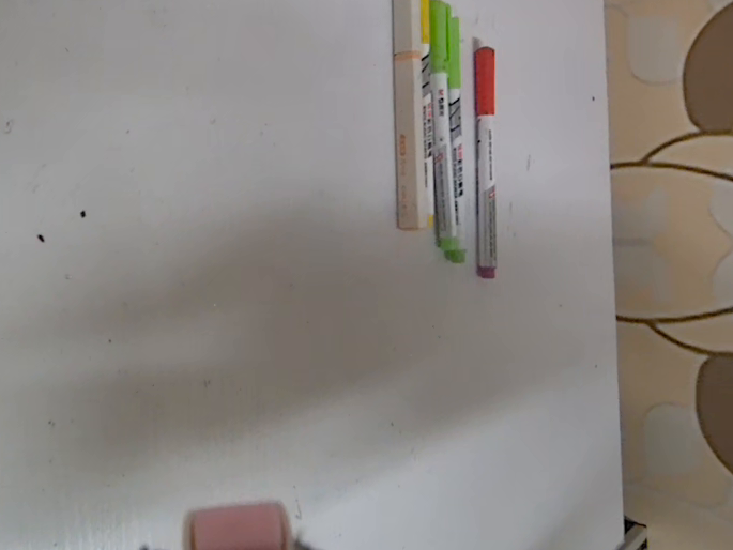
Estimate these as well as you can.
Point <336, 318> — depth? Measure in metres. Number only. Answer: 0.373
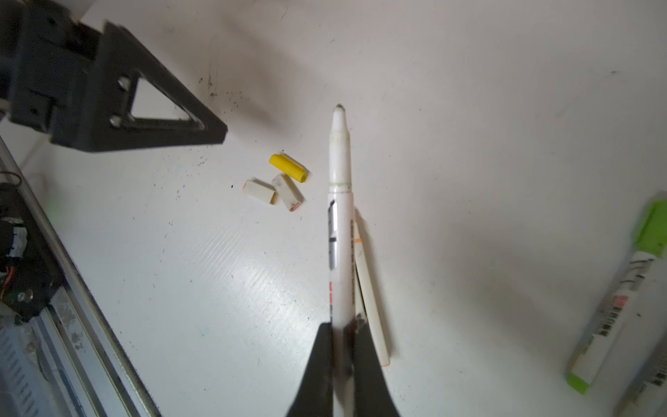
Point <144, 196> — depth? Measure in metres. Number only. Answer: 0.286
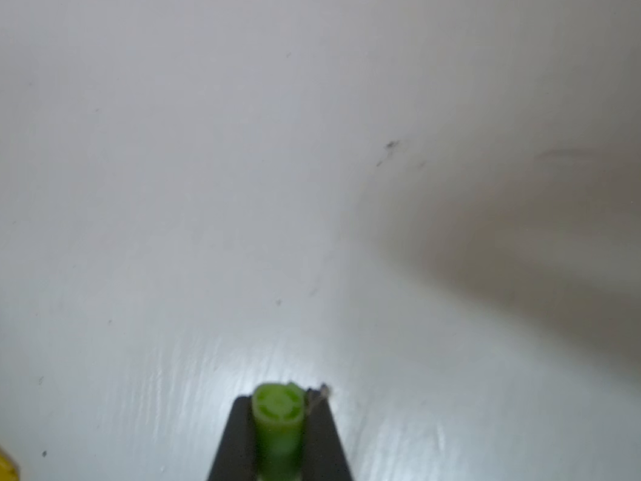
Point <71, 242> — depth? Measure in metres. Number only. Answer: 0.201
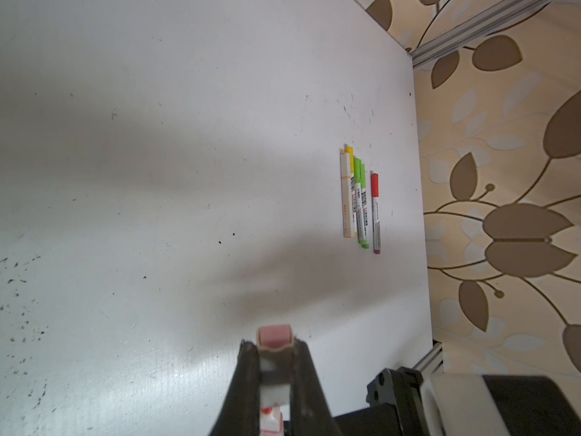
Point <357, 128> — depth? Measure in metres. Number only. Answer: 0.458
